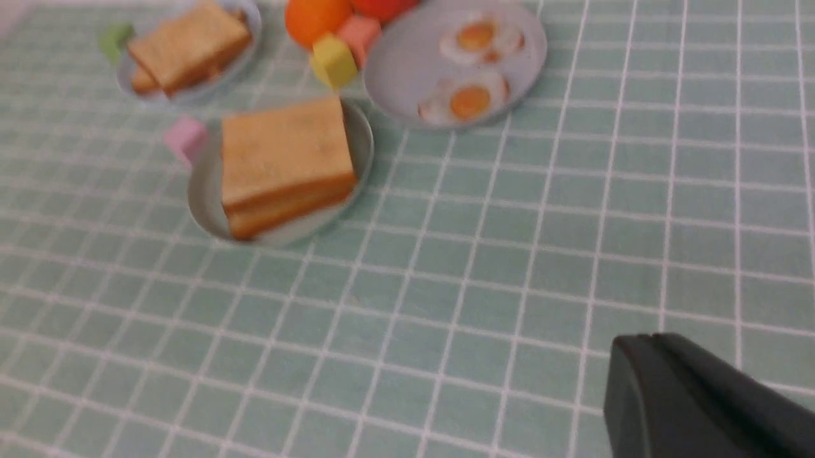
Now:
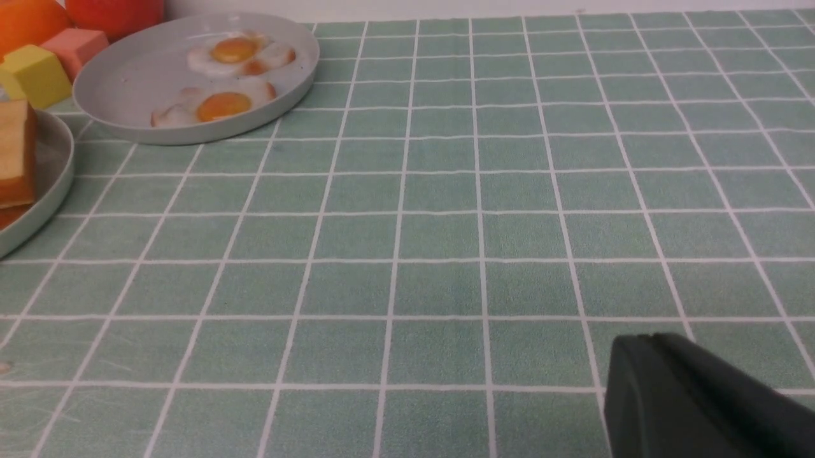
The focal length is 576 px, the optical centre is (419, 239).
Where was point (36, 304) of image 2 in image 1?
[364, 257]
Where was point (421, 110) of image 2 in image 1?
[628, 110]
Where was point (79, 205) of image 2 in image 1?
[377, 180]
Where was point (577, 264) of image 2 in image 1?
[740, 277]
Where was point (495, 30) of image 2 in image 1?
[711, 13]
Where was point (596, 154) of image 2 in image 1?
[781, 172]
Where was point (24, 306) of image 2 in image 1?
[357, 258]
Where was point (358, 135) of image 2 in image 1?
[574, 133]
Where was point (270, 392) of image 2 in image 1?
[511, 341]
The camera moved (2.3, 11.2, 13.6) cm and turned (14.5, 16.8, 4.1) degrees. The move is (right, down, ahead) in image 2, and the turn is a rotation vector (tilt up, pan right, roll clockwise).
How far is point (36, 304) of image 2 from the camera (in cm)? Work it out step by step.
In image 1: (364, 257)
Lens distortion: small
Without the rotation = (364, 257) rotated by (-14.5, -16.8, -4.1) degrees = (183, 427)
Shift in x = 183 − 36 = 147 px
Pixels from centre = 183 − 419 = -236 px
Depth = (focal length × move right − pixels from centre × move ahead) ÷ shift = (576 × 2.3 − (-236) × 13.6) ÷ 147 = (1324.8 − (-3209.6)) ÷ 147 = 4534.4 ÷ 147 = 30.8 cm
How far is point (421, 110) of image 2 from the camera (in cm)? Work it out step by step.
In image 1: (628, 110)
Lens distortion: small
Without the rotation = (628, 110) rotated by (-14.5, -16.8, -4.1) degrees = (443, 254)
Shift in y = 254 − 110 = 144 px
Pixels from centre = 254 − 239 = 15 px
Depth = (focal length × move down − pixels from centre × move ahead) ÷ shift = (576 × 11.2 − 15 × 13.6) ÷ 144 = (6451.2 − 204) ÷ 144 = 6247.2 ÷ 144 = 43.4 cm
